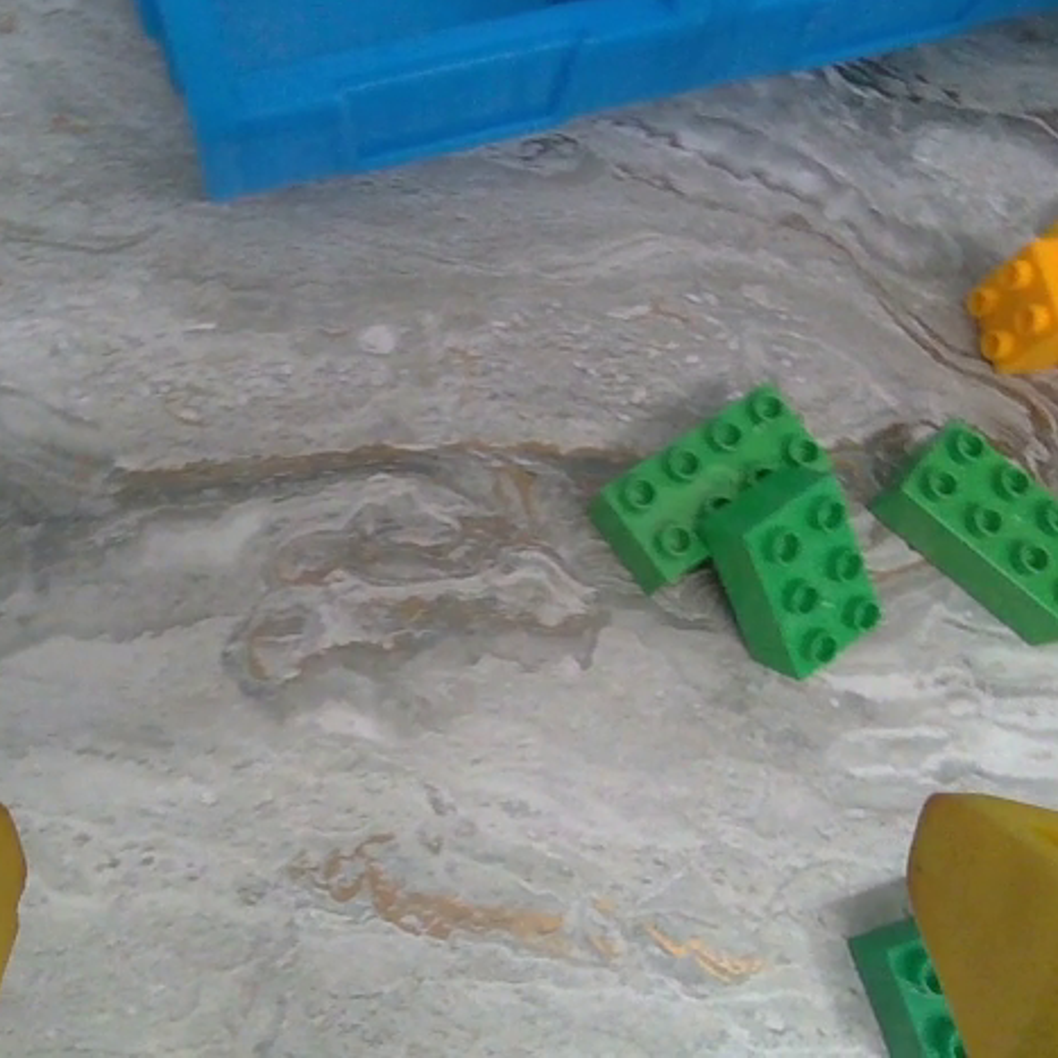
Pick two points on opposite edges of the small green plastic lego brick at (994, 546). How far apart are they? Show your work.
Physical span ~ 3.6 cm
Edge pixels: (962, 586), (1043, 488)
Apparent span = sqrt((1043 - 962)**2 + (586 - 488)**2) = 127 px
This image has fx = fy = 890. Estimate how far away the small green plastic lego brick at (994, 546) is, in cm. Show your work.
Distance = focal length * physical span / apparent span = 890 * 3.6 / 127 = 25.2 cm
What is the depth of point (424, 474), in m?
0.26
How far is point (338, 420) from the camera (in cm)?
26.6
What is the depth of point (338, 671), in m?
0.24
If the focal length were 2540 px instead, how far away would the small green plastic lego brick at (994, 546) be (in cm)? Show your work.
Distance = focal length * physical span / apparent span = 2540 * 3.6 / 127 = 72.0 cm
